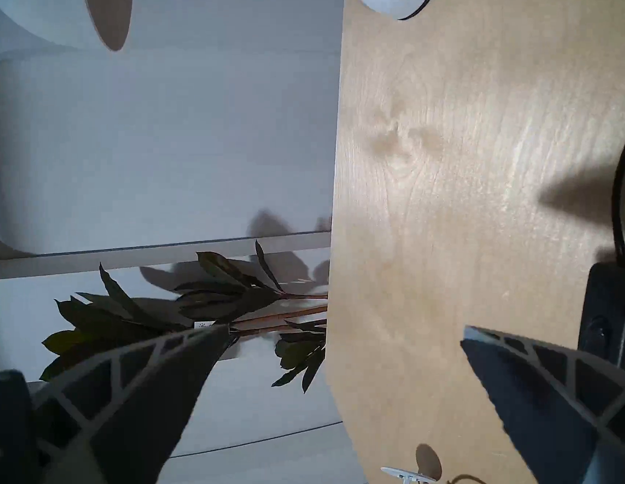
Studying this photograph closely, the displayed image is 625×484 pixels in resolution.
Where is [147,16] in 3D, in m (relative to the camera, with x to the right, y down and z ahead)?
(-0.580, -0.767, 1.135)

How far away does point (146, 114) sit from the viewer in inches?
53.88

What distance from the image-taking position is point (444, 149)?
9.33 inches

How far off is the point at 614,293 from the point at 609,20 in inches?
4.44

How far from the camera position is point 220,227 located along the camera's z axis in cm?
159.9

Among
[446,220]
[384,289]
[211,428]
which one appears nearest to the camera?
[446,220]

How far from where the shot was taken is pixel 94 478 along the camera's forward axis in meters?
0.059

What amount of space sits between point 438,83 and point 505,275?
0.459 feet

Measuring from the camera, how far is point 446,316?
10.13 inches

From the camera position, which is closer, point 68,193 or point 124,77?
point 124,77

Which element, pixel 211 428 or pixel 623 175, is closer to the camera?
pixel 623 175

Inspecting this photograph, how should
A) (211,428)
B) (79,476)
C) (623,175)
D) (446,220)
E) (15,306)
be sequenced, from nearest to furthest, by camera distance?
(79,476) < (623,175) < (446,220) < (15,306) < (211,428)

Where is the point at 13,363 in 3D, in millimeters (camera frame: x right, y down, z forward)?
(-1289, 520, 1379)

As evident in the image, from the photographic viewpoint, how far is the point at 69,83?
1262 millimetres

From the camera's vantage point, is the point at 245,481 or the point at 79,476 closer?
the point at 79,476

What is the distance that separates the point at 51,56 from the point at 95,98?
0.239 metres

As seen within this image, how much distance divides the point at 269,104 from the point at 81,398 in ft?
5.006

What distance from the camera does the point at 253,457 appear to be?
207.5 cm

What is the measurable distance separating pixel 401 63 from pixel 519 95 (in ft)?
0.449

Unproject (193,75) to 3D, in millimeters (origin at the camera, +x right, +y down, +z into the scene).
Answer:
(-471, -649, 1358)

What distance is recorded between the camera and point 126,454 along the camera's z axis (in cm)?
6.8

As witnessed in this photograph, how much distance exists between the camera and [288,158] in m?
1.567

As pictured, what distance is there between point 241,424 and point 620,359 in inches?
86.92
